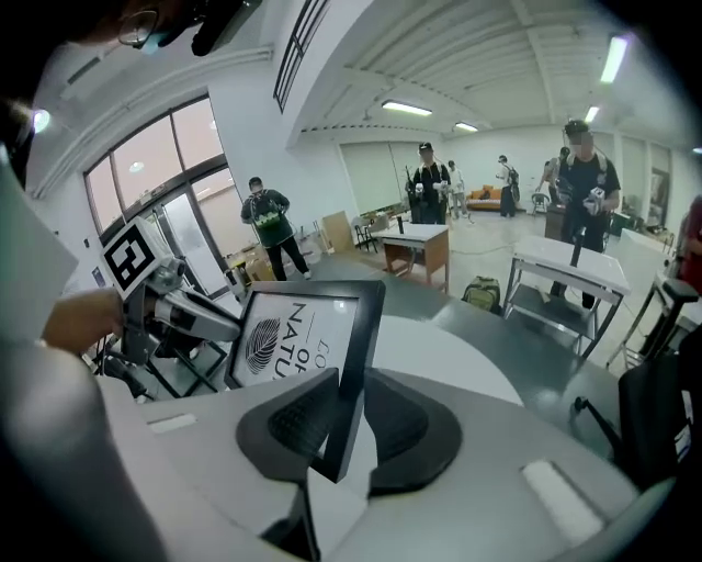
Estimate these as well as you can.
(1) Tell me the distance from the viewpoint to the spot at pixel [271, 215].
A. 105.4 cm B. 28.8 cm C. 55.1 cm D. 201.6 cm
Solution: D. 201.6 cm
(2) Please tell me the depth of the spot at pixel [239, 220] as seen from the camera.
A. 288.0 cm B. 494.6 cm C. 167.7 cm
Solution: A. 288.0 cm
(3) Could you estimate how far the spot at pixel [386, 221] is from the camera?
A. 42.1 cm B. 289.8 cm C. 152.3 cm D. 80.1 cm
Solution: B. 289.8 cm
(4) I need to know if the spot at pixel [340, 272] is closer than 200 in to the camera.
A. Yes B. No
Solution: A. Yes
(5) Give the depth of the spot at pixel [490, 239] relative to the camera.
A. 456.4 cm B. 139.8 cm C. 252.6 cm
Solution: C. 252.6 cm
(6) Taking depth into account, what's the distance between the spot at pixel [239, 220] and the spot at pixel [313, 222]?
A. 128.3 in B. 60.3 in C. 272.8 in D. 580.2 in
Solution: B. 60.3 in
